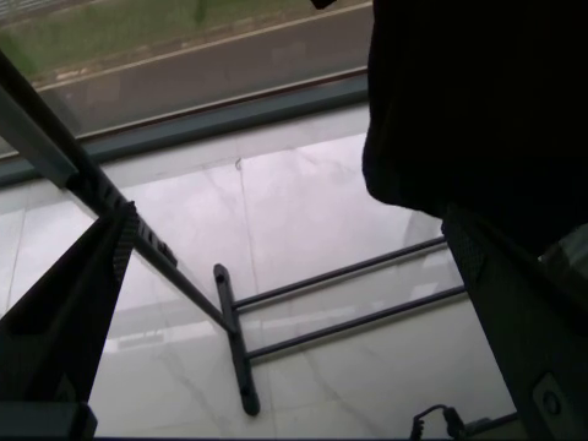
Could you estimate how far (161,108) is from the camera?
4.327 ft

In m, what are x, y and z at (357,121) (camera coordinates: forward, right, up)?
(1.369, 0.207, 0.332)

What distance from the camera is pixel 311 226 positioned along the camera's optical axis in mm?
1200

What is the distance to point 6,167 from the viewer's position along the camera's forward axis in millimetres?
1330

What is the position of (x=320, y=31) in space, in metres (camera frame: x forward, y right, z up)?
(1.250, 0.078, 0.589)

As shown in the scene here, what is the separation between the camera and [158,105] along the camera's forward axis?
131.1 cm

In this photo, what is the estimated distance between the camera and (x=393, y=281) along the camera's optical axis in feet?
3.634

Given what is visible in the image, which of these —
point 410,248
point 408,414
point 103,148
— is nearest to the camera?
point 408,414

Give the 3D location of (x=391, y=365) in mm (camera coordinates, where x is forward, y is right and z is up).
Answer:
(1004, 235, -357)

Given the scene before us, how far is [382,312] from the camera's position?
3.460 ft

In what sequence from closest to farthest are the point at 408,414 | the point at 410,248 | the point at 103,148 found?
1. the point at 408,414
2. the point at 410,248
3. the point at 103,148

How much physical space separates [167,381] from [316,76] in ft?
3.541

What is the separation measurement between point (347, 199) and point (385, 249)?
0.193 m

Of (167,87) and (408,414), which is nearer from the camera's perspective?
(408,414)

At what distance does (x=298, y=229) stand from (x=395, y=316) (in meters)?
0.360

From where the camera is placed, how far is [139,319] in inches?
43.02

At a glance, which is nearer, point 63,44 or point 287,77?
point 63,44

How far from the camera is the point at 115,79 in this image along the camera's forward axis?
3.861 ft

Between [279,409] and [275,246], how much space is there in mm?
437

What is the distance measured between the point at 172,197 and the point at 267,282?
44.1cm

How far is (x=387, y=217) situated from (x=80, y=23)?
100.6 centimetres

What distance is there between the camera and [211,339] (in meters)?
1.055

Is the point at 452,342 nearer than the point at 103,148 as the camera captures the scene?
Yes
